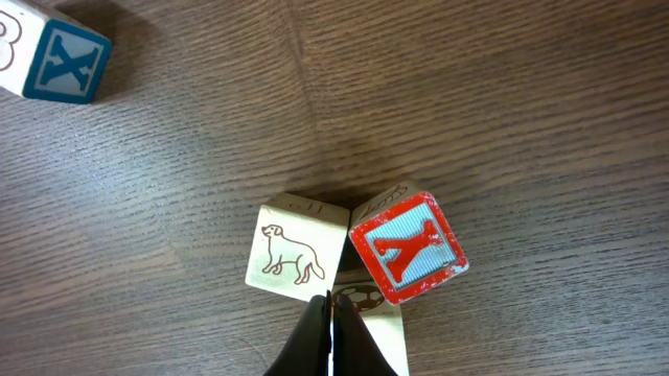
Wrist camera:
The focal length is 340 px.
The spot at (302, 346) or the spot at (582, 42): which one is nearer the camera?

spot at (302, 346)

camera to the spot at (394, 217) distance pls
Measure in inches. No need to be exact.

4

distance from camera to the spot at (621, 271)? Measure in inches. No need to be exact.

5

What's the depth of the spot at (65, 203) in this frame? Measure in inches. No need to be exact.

6

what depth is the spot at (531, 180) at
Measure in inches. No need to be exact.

5

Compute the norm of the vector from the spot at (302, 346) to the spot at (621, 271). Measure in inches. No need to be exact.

6

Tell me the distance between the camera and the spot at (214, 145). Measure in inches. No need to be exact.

6

